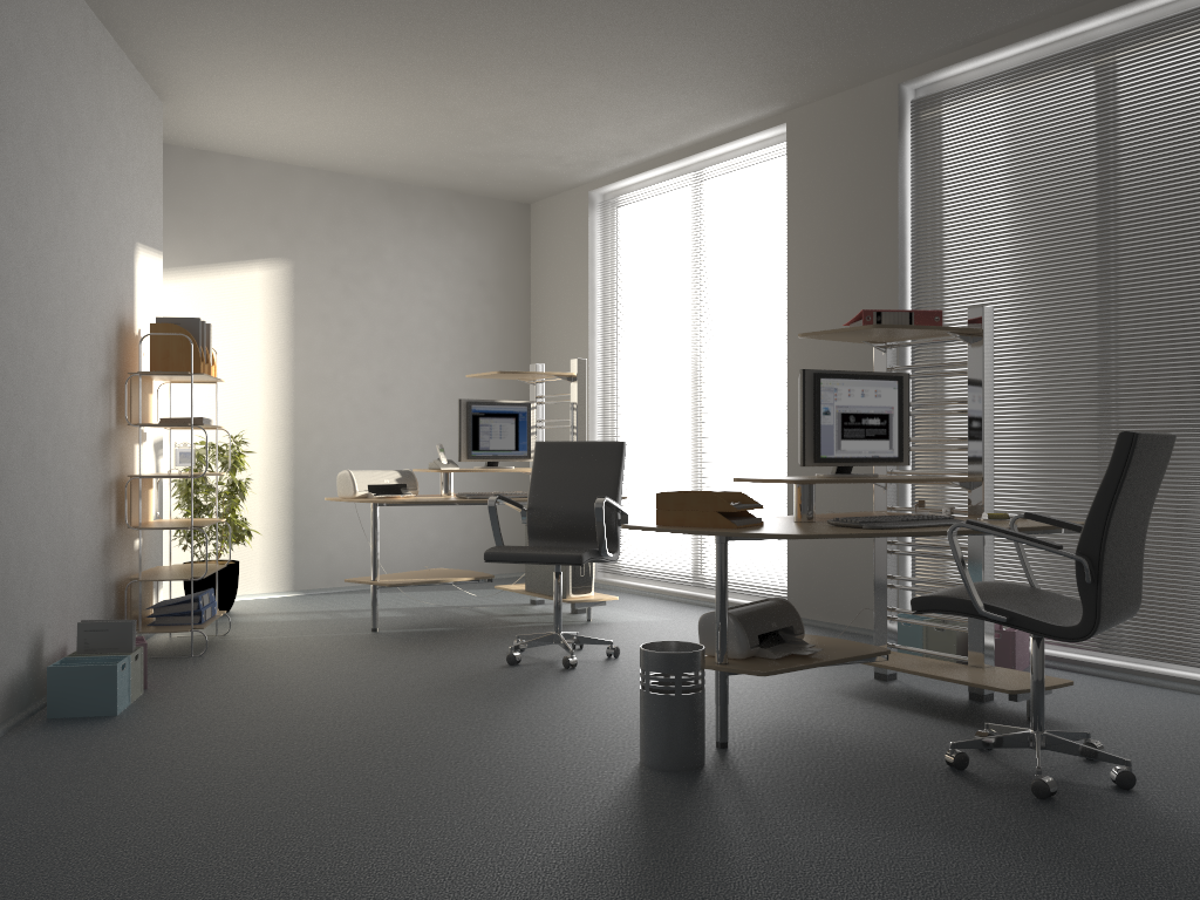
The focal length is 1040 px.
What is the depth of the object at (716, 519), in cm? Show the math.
Endpoints: (656, 518), (762, 520)
Real size ≈ 37.5 cm
Size in the image = √((762 - 656)² + (520 - 518)²) = 106 px
Depth = focal length × real size / size in the image = 1040 × 37.5 / 106 = 367.9 cm
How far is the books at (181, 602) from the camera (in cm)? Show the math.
Endpoints: (150, 613), (214, 596)
Real size ≈ 33.8 cm
Size in the image = √((214 - 150)² + (613 - 596)²) = 66 px
Depth = focal length × real size / size in the image = 1040 × 33.8 / 66 = 532.6 cm
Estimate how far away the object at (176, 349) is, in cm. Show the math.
Endpoints: (149, 346), (210, 346)
Real size ≈ 30.8 cm
Size in the image = 210 - 149 = 61 px
Depth = focal length × real size / size in the image = 1040 × 30.8 / 61 = 525.1 cm
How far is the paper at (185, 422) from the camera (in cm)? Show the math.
Endpoints: (158, 422), (211, 421)
Real size ≈ 28.0 cm
Size in the image = √((211 - 158)² + (422 - 421)²) = 53 px
Depth = focal length × real size / size in the image = 1040 × 28.0 / 53 = 549.4 cm
